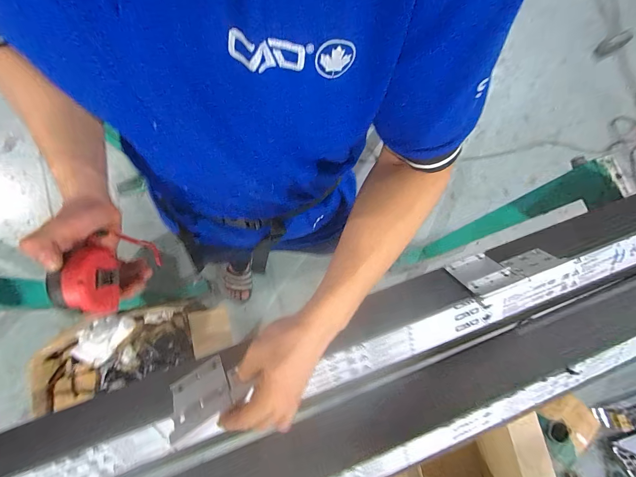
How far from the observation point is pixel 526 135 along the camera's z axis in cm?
152.8

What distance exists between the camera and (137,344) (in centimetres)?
99.4

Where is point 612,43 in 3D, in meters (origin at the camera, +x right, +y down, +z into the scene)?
(1.546, -1.027, 1.577)

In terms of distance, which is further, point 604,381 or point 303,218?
point 604,381

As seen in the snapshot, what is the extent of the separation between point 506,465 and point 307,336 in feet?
3.760

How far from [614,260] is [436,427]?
0.369m

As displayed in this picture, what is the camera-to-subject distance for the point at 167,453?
38.5 centimetres

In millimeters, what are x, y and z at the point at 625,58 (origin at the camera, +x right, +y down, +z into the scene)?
(1570, -920, 1530)

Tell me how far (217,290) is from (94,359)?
48.8cm

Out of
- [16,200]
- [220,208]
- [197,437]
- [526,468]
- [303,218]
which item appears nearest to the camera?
[197,437]

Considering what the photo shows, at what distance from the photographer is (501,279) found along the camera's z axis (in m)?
0.420

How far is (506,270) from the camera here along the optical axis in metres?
0.428

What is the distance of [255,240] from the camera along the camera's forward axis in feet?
1.539

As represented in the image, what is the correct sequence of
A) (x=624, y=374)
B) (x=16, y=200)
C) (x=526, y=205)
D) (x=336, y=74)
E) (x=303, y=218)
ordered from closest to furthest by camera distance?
(x=336, y=74) → (x=303, y=218) → (x=526, y=205) → (x=624, y=374) → (x=16, y=200)

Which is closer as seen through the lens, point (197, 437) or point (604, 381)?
point (197, 437)

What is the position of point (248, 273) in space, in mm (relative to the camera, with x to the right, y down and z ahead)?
(-301, 152, 1301)

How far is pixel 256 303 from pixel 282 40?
123.3 centimetres

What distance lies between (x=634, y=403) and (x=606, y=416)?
127 mm

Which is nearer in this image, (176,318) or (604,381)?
(176,318)

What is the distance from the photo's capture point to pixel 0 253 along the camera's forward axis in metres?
1.341

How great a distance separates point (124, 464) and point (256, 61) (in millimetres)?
485

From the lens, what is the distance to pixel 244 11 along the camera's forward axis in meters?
0.172

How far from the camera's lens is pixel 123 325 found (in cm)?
96.1
